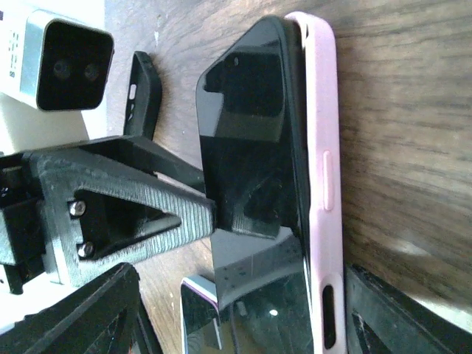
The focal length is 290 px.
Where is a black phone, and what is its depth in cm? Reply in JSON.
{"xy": [251, 96], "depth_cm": 10.4}
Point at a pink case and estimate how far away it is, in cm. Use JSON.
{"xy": [318, 43], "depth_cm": 8.3}
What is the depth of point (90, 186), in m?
0.127
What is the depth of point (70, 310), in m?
0.061
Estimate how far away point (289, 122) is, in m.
0.089
